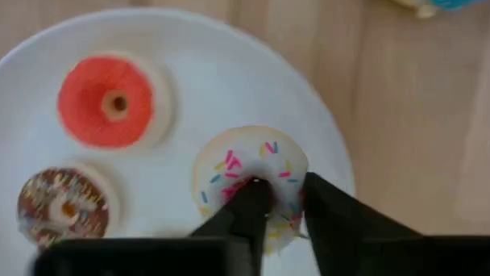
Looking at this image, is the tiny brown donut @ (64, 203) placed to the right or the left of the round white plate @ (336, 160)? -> left
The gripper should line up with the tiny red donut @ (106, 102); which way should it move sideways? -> left
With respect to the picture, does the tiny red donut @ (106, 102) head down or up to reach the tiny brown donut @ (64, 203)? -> down
